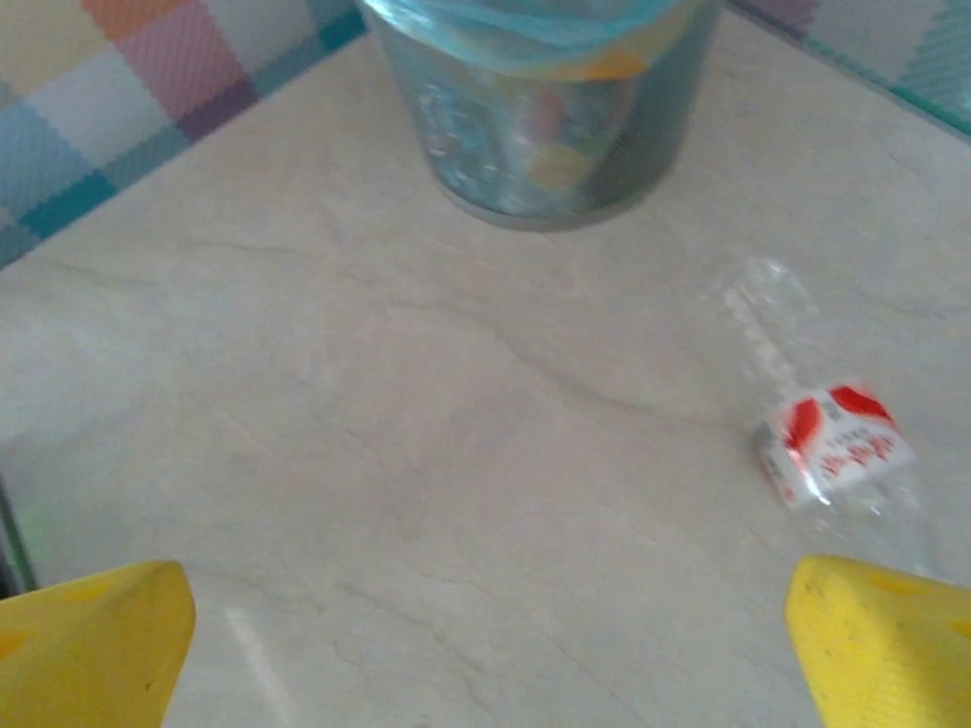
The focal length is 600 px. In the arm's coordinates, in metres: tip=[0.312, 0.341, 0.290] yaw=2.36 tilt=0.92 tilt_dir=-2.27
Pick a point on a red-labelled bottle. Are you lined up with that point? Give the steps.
Red-labelled bottle: at (827, 440)
Going straight down, the gripper lands at: (540, 640)
Error right in the picture ≈ 0.152 m
Error up in the picture ≈ 0.087 m
Picture right, in the arm's axes = (cos(yaw), sin(yaw)) = (cos(2.36), sin(2.36)) = (-0.710, 0.704)
Picture up, in the arm's axes = (-sin(yaw), cos(yaw)) = (-0.704, -0.710)
Move = error right × picture right + error up × picture up = 0.152 × (-0.710, 0.704) + 0.087 × (-0.704, -0.710) = (-0.169, 0.045) m
Goal = tip + move = (0.312, 0.341) + (-0.169, 0.045) = (0.143, 0.386) m
Distance to move = √((-0.169)² + 0.045²) = 0.175 m
Lined up (within 0.02 m)? 0.175 ≥ 0.02, so no
